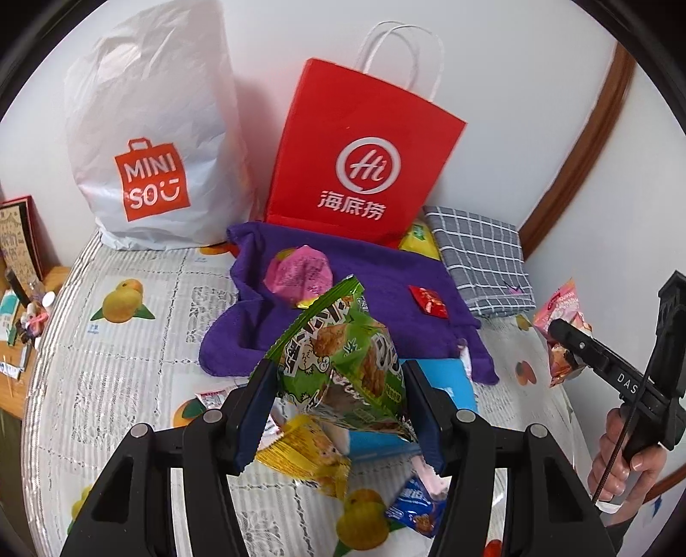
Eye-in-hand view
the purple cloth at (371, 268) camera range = 0.415 metres.
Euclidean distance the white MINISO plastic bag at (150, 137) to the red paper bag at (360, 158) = 0.250 metres.
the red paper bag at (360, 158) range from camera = 0.301 metres.
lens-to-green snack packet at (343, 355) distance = 0.087 metres.
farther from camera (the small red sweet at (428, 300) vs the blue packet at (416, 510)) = The small red sweet.
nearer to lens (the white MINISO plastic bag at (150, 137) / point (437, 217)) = The white MINISO plastic bag at (150, 137).
